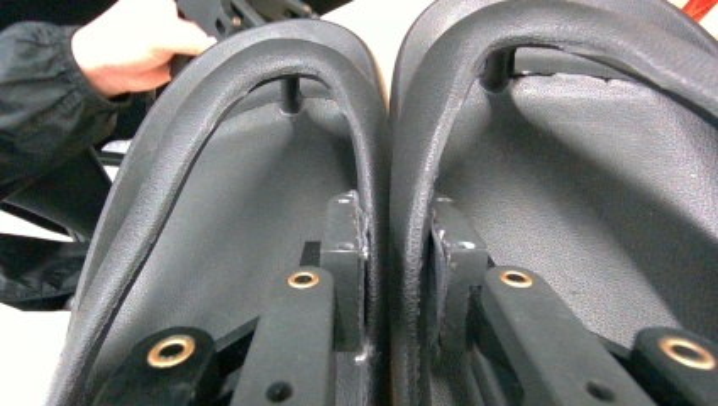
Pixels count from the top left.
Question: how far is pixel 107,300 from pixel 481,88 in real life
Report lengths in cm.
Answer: 17.3 centimetres

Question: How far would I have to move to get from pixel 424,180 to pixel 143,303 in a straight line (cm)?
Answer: 12.4 centimetres

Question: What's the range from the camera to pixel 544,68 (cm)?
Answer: 17.7 centimetres

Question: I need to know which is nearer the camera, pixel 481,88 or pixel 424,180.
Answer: Pixel 424,180

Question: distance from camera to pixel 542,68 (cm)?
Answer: 17.7 centimetres

